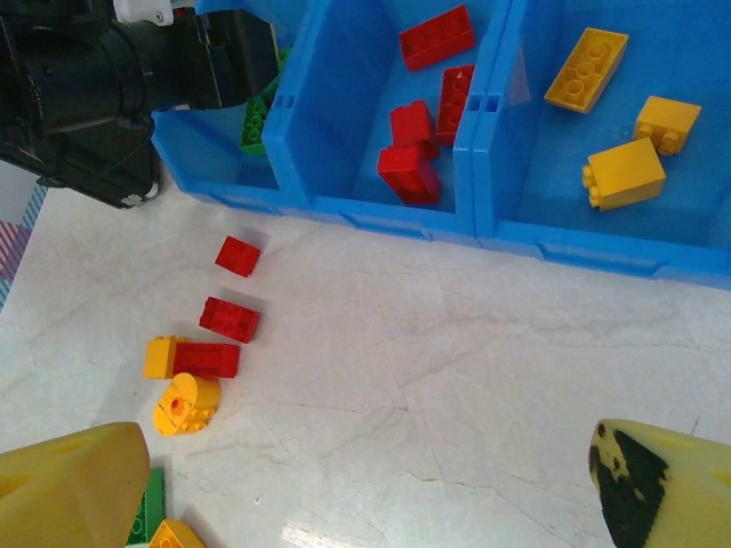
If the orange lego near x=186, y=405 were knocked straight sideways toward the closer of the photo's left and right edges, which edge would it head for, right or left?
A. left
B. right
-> A
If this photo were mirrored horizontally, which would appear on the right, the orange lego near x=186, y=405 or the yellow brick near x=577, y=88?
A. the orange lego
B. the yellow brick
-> A
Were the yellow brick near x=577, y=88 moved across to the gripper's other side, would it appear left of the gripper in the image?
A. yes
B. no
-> A
